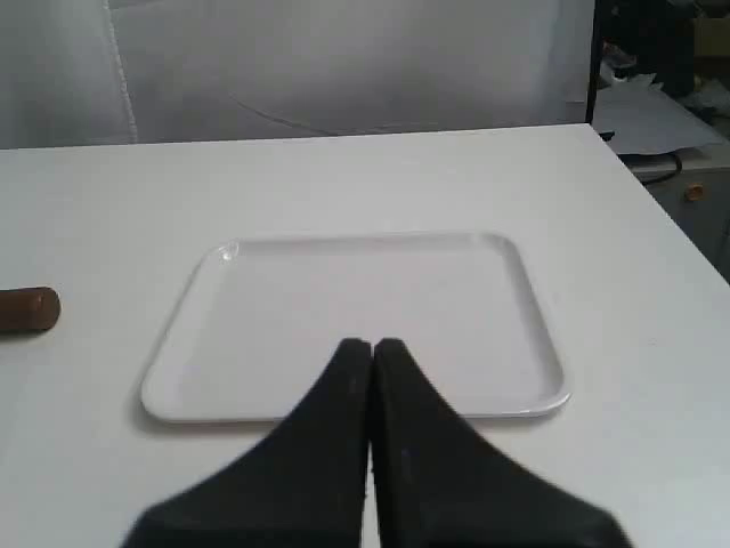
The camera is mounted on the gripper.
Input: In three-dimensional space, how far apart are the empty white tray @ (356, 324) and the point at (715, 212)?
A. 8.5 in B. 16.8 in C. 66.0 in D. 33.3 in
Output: D. 33.3 in
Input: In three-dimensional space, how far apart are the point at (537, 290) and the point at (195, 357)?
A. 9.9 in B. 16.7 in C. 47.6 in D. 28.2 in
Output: A. 9.9 in
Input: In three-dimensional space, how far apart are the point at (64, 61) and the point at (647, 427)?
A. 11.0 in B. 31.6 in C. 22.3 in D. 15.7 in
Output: B. 31.6 in
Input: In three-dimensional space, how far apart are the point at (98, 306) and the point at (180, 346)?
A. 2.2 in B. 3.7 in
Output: B. 3.7 in
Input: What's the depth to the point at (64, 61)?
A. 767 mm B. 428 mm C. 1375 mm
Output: A. 767 mm
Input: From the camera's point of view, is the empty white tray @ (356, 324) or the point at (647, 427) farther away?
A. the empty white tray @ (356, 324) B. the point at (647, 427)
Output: A. the empty white tray @ (356, 324)
